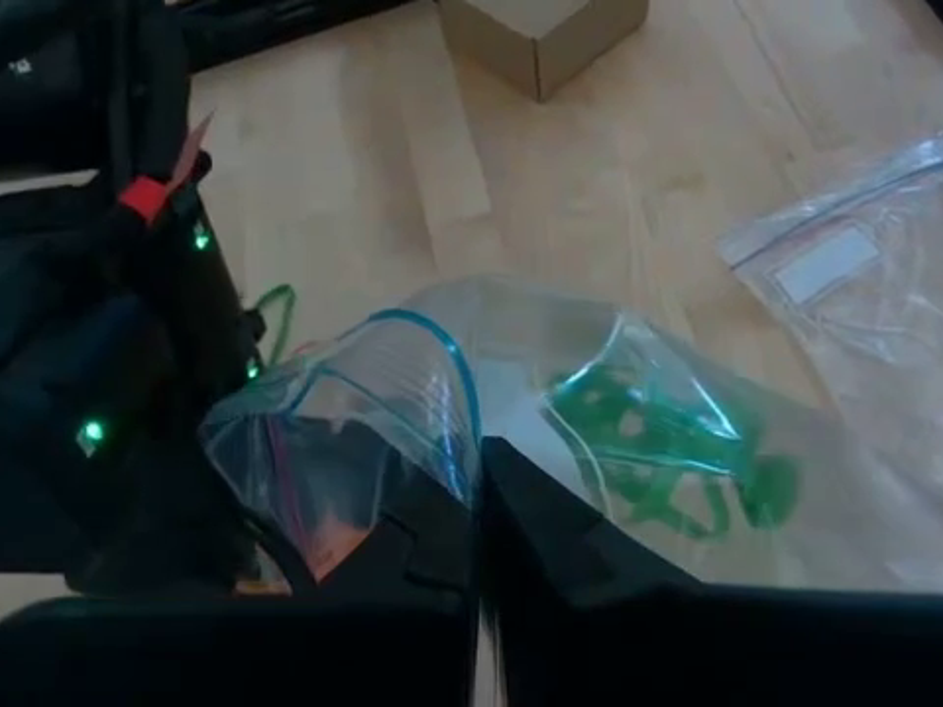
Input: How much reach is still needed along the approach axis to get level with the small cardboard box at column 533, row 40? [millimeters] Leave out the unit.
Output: 348
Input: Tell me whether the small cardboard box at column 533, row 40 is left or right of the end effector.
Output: right
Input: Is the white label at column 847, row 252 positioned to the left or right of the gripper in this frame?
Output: right
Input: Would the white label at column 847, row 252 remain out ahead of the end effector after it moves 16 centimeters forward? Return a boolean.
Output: true
